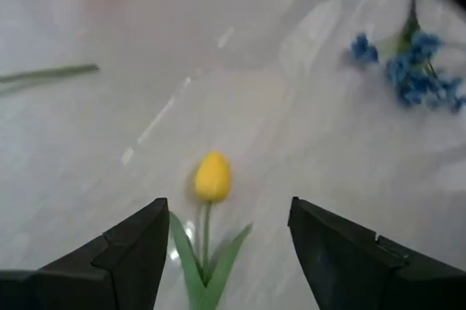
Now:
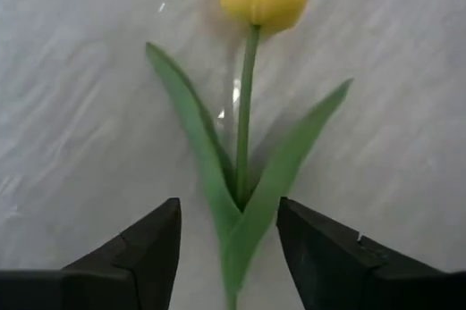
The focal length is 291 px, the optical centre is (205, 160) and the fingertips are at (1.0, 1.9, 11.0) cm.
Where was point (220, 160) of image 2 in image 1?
[195, 260]
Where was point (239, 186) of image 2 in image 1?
[203, 276]
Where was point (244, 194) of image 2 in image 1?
[207, 278]
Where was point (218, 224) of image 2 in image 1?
[191, 295]
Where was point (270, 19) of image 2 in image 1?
[216, 198]
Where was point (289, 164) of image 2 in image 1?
[228, 265]
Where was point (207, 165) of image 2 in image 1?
[187, 264]
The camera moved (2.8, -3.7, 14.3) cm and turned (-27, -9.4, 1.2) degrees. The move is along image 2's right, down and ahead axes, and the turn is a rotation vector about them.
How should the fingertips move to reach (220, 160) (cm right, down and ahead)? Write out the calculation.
Same point in image 1: (195, 260)
Lens distortion: too large to triangulate
Estimated depth ~ 14.2 cm
Right of the camera = (x - centre x) * depth / focal length = (220 - 205) * 14.2 / 291 = 0.7 cm
Down from the camera = (y - centre y) * depth / focal length = (160 - 160) * 14.2 / 291 = 0.0 cm
Offset = (right, down, depth) - fingertips = (0.7, 0.0, 14.2) - (1.0, 1.9, 11.0) = (-0.3, -1.9, 3.2) cm
Between the fingers? no
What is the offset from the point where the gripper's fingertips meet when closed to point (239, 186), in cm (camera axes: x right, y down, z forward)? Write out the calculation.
Same point in image 1: (203, 276)
Lens distortion: small
Corrected for the turn = (203, 276) rotated by (27, 9.4, -1.2) degrees = (251, 133)
Parallax in y = 133 - 186 = -53 px
Pixels from centre = 133 - 160 = -27 px
Depth = (focal length * move down - pixels from centre * move ahead) / parallax = (291 * (-3.7) - (-27) * 14.3) / (-53) = (-1076.7 - (-386.1)) / (-53) = -690.6 / (-53) = 13.0 cm
Right of the camera = (x - centre x) * depth / focal length = (239 - 205) * 13.0 / 291 = 1.5 cm
Down from the camera = (y - centre y) * depth / focal length = (186 - 160) * 13.0 / 291 = 1.2 cm
Offset = (right, down, depth) - fingertips = (1.5, 1.2, 13.0) - (1.0, 1.9, 11.0) = (0.5, -0.7, 2.0) cm
Between the fingers? no
